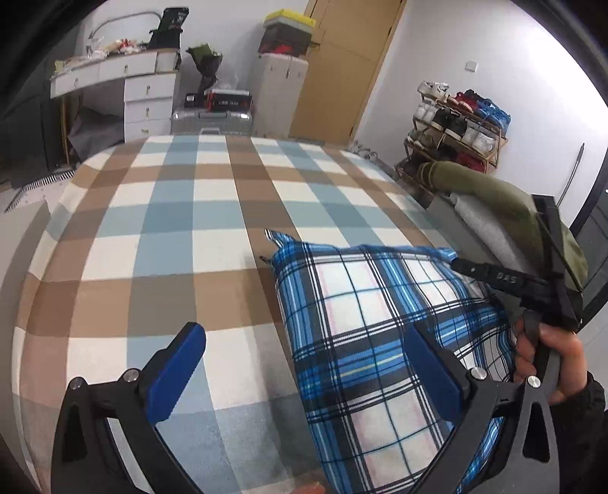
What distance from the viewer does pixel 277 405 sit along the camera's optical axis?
118 mm

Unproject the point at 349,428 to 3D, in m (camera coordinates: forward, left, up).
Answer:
(0.093, -0.023, -0.084)

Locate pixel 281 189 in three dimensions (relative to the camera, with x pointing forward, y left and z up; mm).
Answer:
(278, 27, 85)

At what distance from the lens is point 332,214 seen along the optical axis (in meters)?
0.263

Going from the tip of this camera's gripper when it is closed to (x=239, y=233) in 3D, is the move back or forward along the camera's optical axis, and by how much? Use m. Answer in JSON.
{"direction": "forward", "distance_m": 0.074}

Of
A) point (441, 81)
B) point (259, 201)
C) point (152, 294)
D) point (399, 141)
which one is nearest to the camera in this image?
point (152, 294)

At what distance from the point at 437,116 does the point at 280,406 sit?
1.632 metres

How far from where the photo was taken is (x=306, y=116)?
1.773 meters

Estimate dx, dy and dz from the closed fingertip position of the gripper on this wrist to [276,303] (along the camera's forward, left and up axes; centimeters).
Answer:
(3.9, 2.0, 0.3)

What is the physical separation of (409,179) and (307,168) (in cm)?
138.7

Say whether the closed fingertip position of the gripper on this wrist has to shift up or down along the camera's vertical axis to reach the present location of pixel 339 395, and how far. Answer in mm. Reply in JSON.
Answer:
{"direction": "down", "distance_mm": 33}

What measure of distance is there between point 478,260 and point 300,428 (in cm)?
37.4

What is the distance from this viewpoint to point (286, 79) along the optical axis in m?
1.107

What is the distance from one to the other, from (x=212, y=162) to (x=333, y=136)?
6.784 ft

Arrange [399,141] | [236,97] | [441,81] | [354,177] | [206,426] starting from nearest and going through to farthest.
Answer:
[206,426]
[354,177]
[236,97]
[441,81]
[399,141]

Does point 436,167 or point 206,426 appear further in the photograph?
point 436,167

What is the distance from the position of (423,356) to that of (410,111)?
2177mm

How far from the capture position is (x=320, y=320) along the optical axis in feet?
0.413

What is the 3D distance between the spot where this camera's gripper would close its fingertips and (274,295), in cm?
4.9

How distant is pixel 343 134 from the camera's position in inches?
81.04

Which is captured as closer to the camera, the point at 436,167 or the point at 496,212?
the point at 496,212

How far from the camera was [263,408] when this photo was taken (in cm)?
11.4

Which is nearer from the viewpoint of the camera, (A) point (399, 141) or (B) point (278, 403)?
(B) point (278, 403)

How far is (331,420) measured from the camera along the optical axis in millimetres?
96

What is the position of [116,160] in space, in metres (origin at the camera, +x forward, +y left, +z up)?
(0.238, 0.271, 0.143)

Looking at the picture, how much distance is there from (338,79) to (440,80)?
2.902 ft

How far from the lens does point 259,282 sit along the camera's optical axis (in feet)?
0.580
